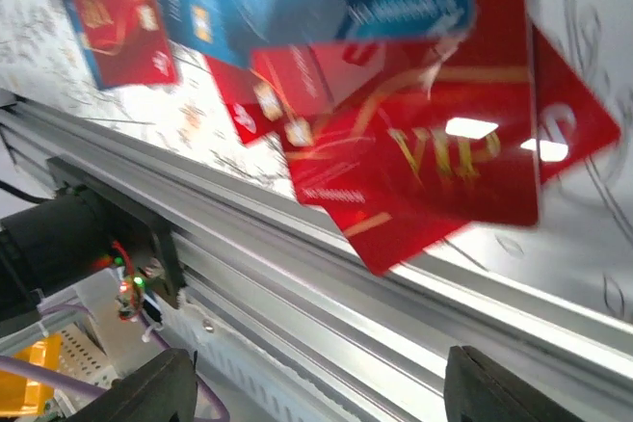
Would a left-to-right scan of this photo reach the blue VIP credit card at pixel (225, 21) before the red VIP card at pixel (123, 37)?
no
With a barrier placed midway between the blue VIP credit card at pixel (225, 21) and the red VIP card at pixel (123, 37), which side of it in the image, right or left, would the arm reach to grab the red VIP card at pixel (123, 37)?
left
